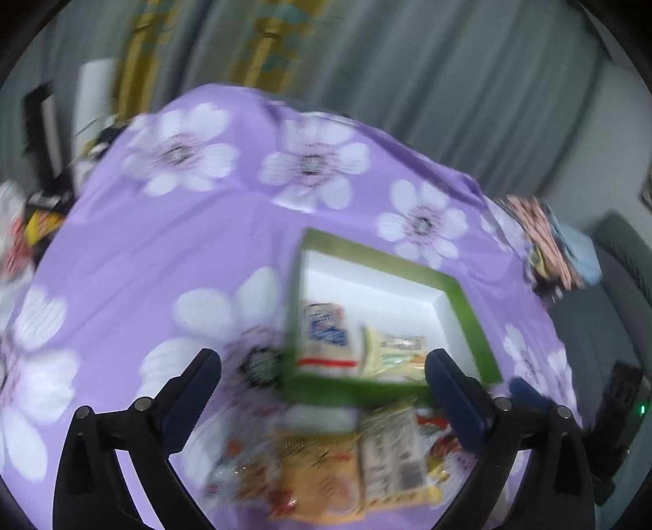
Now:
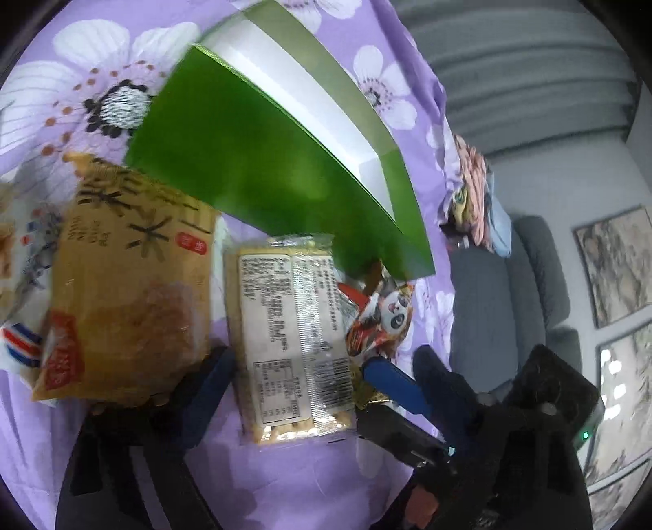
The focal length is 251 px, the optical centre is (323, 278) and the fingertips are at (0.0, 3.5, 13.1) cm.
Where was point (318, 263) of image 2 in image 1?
[404, 414]
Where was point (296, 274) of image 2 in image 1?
[391, 427]
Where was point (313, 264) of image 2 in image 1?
[401, 415]
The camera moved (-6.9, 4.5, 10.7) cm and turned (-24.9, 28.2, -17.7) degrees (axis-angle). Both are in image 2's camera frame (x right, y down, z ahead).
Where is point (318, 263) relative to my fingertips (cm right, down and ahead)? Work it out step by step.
In image 1: (404, 414)
Lens distortion: too large to triangulate
Depth: about 12.9 cm
Right of the camera = (x - centre x) * depth / focal length = (318 - 323) * 12.9 / 251 = -0.3 cm
Down from the camera = (y - centre y) * depth / focal length = (263 - 278) * 12.9 / 251 = -0.8 cm
From the fingertips = (right, down, depth) - fingertips = (-0.3, -0.8, 12.9) - (0.0, 3.5, 13.1) = (-0.3, -4.3, -0.2) cm
Would the fingertips close on that exact spot? no
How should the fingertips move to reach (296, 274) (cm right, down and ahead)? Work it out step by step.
In image 1: (391, 427)
Lens distortion: too large to triangulate
Depth: about 12.3 cm
Right of the camera = (x - centre x) * depth / focal length = (296 - 323) * 12.3 / 251 = -1.3 cm
Down from the camera = (y - centre y) * depth / focal length = (274 - 278) * 12.3 / 251 = -0.2 cm
From the fingertips = (right, down, depth) - fingertips = (-1.3, -0.2, 12.3) - (0.0, 3.5, 13.1) = (-1.3, -3.7, -0.8) cm
Would the fingertips close on that exact spot? no
